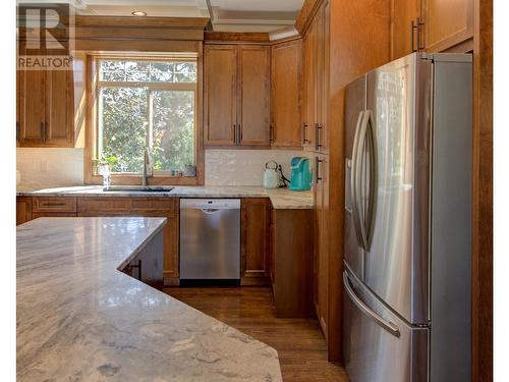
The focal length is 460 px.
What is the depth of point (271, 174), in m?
4.902
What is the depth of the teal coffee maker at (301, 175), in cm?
469.5
